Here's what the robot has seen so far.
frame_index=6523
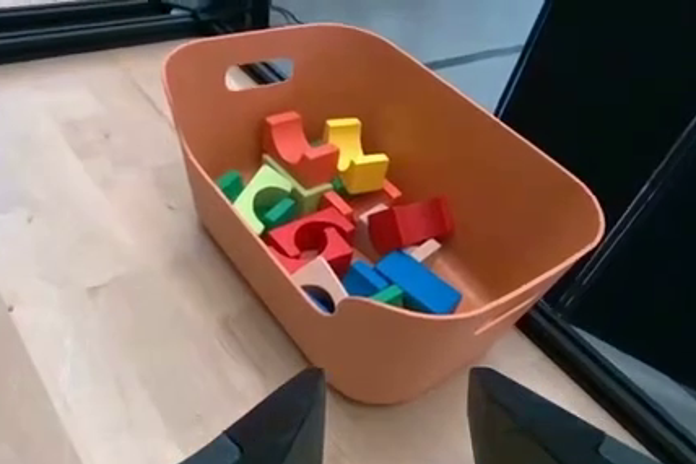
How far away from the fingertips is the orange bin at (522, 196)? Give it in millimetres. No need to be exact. 287
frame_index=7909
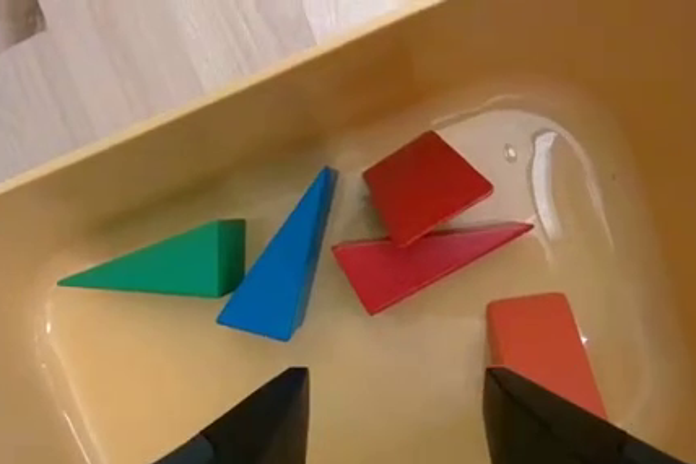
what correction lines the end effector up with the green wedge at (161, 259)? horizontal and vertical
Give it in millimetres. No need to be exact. 76 left / 3 up
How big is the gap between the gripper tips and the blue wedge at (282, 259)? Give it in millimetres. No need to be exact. 80
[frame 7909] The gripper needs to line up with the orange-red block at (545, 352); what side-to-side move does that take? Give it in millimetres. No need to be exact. 53 right
